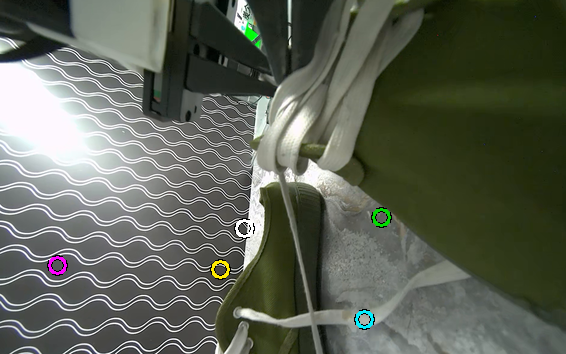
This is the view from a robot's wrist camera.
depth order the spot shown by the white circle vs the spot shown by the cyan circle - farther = The spot shown by the white circle.
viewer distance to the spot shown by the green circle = 139 millimetres.
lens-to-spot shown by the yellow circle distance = 542 millimetres.
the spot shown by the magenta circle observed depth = 437 millimetres.
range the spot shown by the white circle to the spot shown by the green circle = 527 millimetres.
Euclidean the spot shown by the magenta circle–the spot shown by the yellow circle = 338 millimetres.
